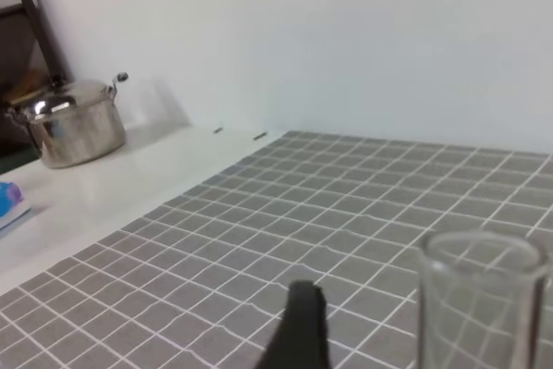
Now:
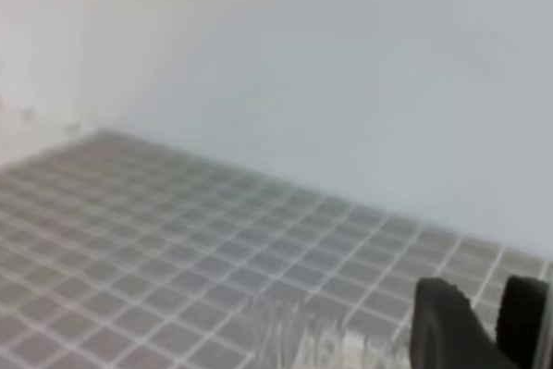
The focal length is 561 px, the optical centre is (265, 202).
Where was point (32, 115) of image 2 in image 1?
[223, 130]
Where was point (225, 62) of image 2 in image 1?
[413, 34]
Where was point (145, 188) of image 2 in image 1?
[346, 180]
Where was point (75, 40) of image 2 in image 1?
[255, 49]
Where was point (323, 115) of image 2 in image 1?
[540, 67]
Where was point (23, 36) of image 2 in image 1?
[207, 57]
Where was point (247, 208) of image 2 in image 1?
[463, 185]
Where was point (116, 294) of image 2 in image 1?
[345, 286]
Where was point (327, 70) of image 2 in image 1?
[540, 15]
